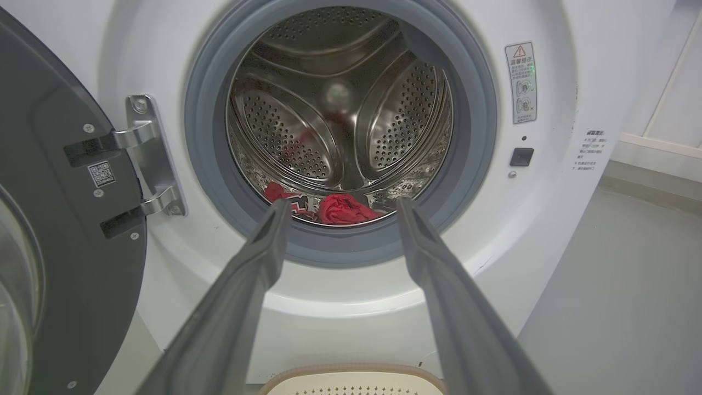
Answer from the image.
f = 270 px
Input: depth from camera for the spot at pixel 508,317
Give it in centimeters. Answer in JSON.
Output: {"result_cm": 42.1}
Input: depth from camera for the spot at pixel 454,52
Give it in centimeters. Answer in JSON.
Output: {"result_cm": 25.1}
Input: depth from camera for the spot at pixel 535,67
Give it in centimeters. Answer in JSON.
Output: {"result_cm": 26.0}
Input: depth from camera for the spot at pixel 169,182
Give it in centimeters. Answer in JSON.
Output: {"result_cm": 30.9}
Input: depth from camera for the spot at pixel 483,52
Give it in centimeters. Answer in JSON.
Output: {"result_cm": 25.4}
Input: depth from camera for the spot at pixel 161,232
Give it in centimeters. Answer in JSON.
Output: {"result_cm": 33.2}
